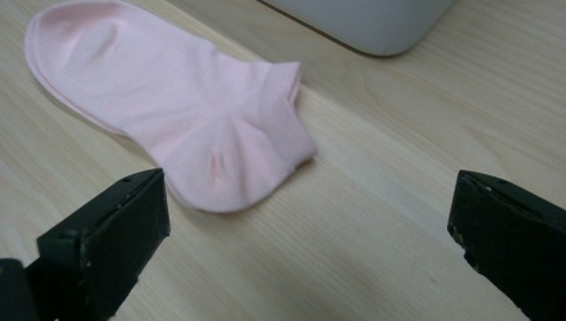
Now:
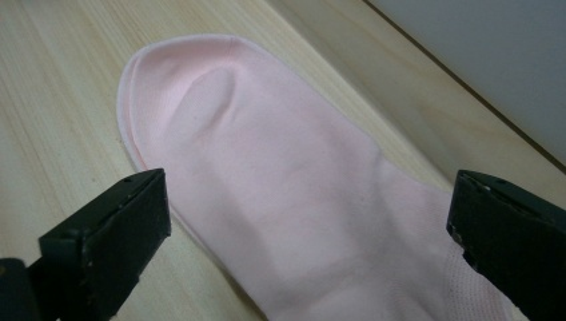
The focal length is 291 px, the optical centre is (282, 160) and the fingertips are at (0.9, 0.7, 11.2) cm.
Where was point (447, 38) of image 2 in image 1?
out of view
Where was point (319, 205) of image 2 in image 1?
[180, 84]
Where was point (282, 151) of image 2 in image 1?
[152, 61]
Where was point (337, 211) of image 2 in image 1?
[190, 85]
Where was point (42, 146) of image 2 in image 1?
out of view
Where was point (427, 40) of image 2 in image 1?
out of view
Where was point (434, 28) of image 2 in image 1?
out of view
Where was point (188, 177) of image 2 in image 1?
[86, 86]
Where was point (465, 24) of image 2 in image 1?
out of view
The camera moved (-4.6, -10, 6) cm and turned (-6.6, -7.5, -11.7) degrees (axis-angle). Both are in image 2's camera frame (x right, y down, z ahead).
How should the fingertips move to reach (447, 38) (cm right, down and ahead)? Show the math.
Same point in image 1: out of view, so can't triangulate
Estimated depth ≈ 13.2 cm
Right of the camera = (x − centre x) × depth / focal length = (447 − 282) × 13.2 / 291 = 7.5 cm
Down from the camera = (y − centre y) × depth / focal length = (38 − 160) × 13.2 / 291 = -5.5 cm
Offset = (right, down, depth) − fingertips = (7.5, -5.5, 13.2) − (0.9, 0.7, 11.2) = (6.6, -6.2, 2.0) cm
Would closing now pinch that exact spot? no
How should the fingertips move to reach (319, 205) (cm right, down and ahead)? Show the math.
Same point in image 1: (180, 84)
Lens distortion: small
Without the rotation = (180, 84) rotated by (6.6, 7.5, 11.7) degrees = (238, 35)
Parallax in y = 35 − 205 = -170 px
Pixels from centre = 35 − 160 = -125 px
Depth = (focal length × move down − pixels from centre × move ahead) / parallax = (291 × (-10) − (-125) × 6) / (-170) = (-2910 − (-750)) / (-170) = -2160 / (-170) = 12.7 cm
Right of the camera = (x − centre x) × depth / focal length = (319 − 282) × 12.7 / 291 = 1.6 cm
Down from the camera = (y − centre y) × depth / focal length = (205 − 160) × 12.7 / 291 = 2.0 cm
Offset = (right, down, depth) − fingertips = (1.6, 2.0, 12.7) − (0.9, 0.7, 11.2) = (0.7, 1.3, 1.5) cm
Would closing now pinch that exact spot? maybe
